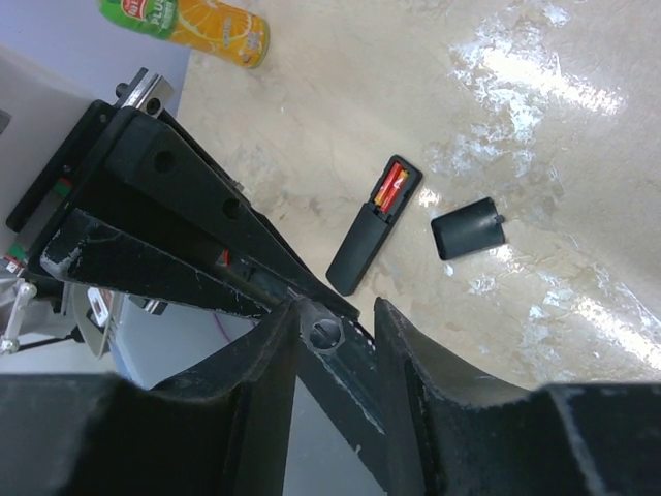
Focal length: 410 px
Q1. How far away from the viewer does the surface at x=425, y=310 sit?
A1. 370 millimeters

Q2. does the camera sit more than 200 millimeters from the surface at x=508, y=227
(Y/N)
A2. Y

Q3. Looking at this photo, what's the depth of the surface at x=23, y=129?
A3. 114 millimeters

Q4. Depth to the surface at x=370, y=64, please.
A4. 403 millimeters

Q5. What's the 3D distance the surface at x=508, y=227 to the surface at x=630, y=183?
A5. 83 millimeters

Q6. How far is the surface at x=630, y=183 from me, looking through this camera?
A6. 257 millimeters

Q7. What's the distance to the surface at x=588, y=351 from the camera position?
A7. 278 millimeters

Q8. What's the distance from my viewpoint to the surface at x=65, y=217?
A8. 124 millimeters

